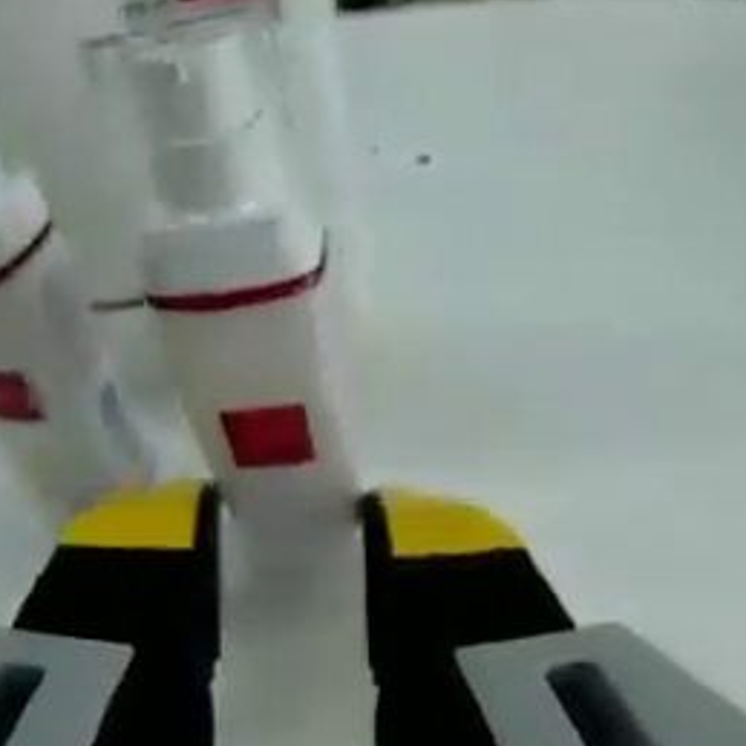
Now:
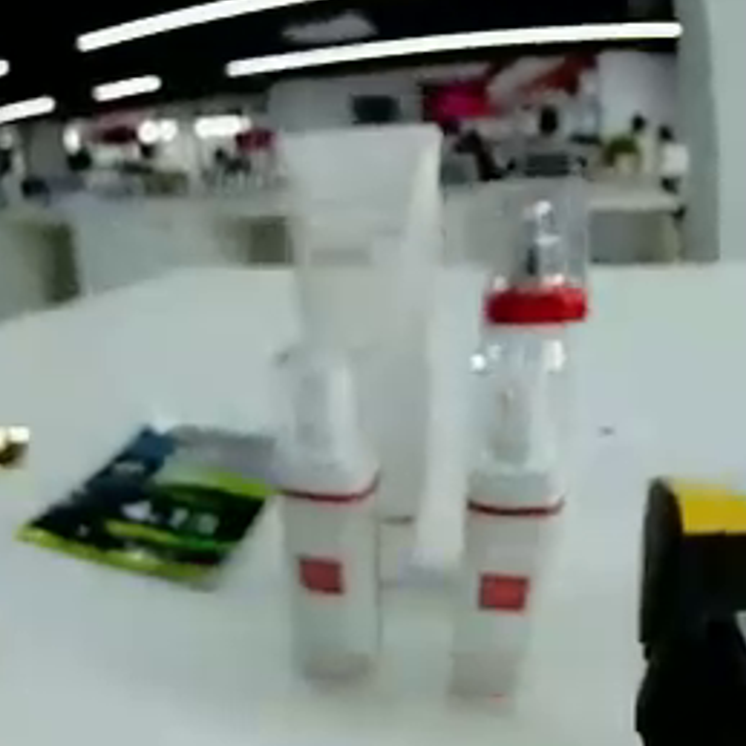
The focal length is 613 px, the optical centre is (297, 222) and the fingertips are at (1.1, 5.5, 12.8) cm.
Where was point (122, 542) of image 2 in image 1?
out of view
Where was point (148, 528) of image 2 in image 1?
out of view
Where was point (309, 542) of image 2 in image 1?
out of view
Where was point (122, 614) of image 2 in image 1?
out of view
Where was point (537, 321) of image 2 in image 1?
out of view
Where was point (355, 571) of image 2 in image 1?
[53, 384]
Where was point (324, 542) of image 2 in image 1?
out of view
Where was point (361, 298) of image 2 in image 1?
[17, 18]
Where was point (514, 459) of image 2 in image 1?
[209, 203]
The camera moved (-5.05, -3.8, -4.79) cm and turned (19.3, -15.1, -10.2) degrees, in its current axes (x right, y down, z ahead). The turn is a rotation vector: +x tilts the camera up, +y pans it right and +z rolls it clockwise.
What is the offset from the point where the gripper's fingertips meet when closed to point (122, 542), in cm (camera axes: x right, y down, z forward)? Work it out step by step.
Match in image 1: out of view, so can't triangulate
Depth ≈ 26.6 cm
Right of the camera ≈ -8.7 cm
Down from the camera ≈ 15.9 cm
From the fingertips = (right, down, depth) − fingertips = (-8.7, 15.9, 26.6) − (1.1, 5.5, 12.8) = (-9.8, 10.4, 13.8) cm
Between the fingers? no
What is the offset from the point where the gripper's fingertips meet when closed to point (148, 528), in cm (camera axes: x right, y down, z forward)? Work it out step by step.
Match in image 1: out of view, so can't triangulate
Depth ≈ 27.9 cm
Right of the camera ≈ -7.6 cm
Down from the camera ≈ 15.7 cm
From the fingertips = (right, down, depth) − fingertips = (-7.6, 15.7, 27.9) − (1.1, 5.5, 12.8) = (-8.7, 10.2, 15.1) cm
Between the fingers? no
